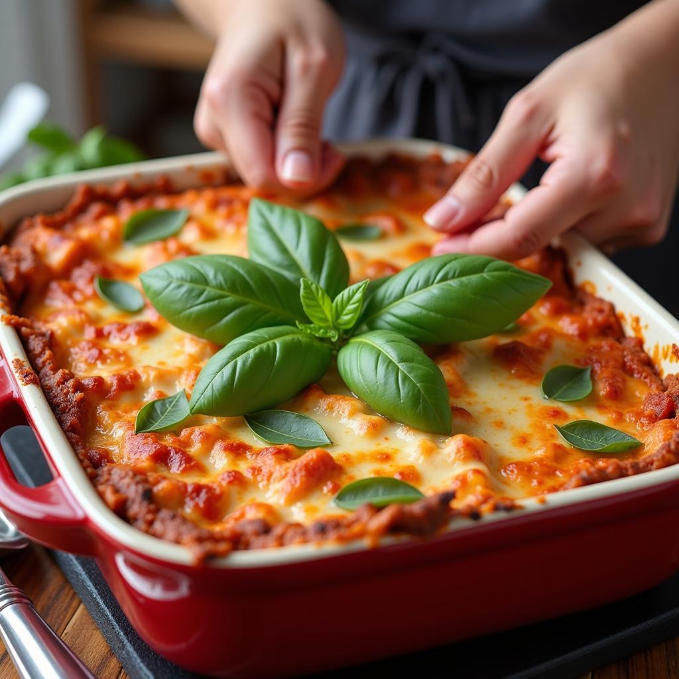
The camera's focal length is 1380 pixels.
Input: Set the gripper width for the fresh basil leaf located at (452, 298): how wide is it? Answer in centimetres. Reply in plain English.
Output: Width-wise, the fresh basil leaf located at (452, 298) comes in at 3.1 cm.
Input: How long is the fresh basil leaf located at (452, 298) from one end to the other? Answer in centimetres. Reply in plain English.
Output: At full length, the fresh basil leaf located at (452, 298) measures close to 6.8 cm.
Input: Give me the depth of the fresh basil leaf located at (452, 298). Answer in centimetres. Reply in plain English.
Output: In camera coordinates, the fresh basil leaf located at (452, 298) has a depth of 48.6 cm.
